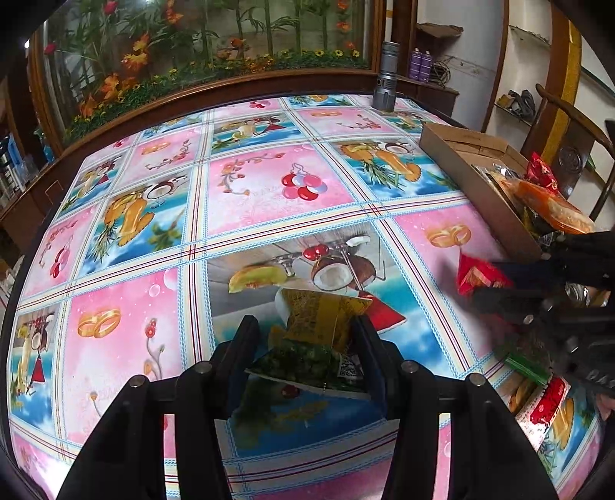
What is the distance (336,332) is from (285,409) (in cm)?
4.9

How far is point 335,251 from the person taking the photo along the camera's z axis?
0.532 ft

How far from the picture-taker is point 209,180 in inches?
8.81

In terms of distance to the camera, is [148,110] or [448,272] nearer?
[448,272]

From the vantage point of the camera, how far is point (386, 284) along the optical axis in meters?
0.146

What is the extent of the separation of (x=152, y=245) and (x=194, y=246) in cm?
4.3

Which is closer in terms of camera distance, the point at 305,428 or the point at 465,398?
the point at 465,398

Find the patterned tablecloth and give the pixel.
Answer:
[268,192]

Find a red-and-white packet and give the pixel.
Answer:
(545, 400)

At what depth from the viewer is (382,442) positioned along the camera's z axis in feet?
0.287

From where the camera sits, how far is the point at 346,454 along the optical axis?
0.279 feet

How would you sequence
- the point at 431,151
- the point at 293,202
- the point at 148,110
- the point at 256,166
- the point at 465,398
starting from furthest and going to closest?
the point at 148,110, the point at 431,151, the point at 256,166, the point at 293,202, the point at 465,398

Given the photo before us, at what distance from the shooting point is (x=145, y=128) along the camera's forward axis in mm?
357

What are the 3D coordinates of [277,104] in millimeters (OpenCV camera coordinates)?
(-56, -294, 380)

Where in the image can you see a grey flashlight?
(386,77)

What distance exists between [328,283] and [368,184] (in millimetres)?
118

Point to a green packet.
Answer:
(527, 365)

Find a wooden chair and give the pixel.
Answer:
(582, 120)

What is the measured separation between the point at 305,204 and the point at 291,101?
0.329 meters

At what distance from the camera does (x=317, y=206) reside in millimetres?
193

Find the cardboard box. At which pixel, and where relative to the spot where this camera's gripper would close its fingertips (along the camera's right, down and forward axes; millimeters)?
(472,180), offset (174, -117, 62)

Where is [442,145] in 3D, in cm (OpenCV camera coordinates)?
(16.5, -13.7, 22.8)

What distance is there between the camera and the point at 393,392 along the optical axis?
6.8 centimetres
